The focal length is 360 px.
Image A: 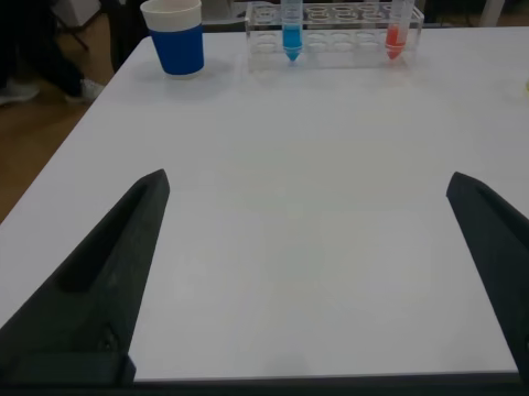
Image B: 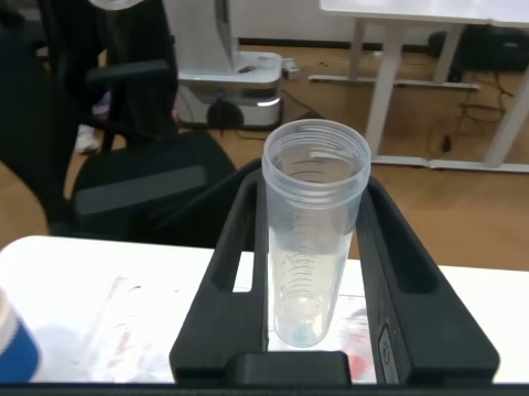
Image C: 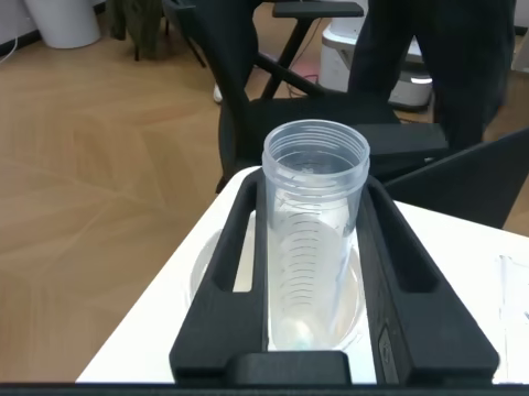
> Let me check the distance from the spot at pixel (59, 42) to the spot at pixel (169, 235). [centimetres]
185 cm.
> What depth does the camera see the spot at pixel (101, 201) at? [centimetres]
132 cm.
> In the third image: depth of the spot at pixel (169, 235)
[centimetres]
120 cm.
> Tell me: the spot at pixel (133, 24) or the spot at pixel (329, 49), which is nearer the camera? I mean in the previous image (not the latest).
The spot at pixel (133, 24).
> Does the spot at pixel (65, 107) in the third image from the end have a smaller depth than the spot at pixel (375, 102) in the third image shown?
No.
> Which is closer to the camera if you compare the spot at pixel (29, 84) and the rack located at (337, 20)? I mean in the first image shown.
The rack located at (337, 20).
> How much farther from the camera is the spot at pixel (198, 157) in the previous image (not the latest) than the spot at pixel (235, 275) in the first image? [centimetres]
78 cm.
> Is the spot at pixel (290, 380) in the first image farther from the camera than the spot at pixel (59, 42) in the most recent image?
No.
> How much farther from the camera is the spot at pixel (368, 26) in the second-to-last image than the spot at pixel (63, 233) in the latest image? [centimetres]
163 cm.
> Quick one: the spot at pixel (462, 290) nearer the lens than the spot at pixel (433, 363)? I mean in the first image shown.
No.
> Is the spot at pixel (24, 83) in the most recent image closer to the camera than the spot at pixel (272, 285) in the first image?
No.
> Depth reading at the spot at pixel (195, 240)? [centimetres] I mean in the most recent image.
28 cm.
